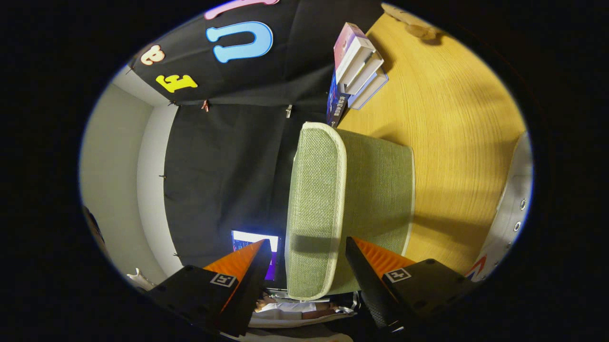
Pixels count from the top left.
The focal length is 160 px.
**The surface at (288,118) farther than the surface at (313,194) by?**
~90.4 centimetres

**Say the depth of the surface at (277,74).**
~69.1 centimetres

**Which is at less depth: the surface at (202,214) or the surface at (367,106)?**
the surface at (367,106)

**How far from the camera would you say the surface at (208,211) is?**
~107.8 centimetres

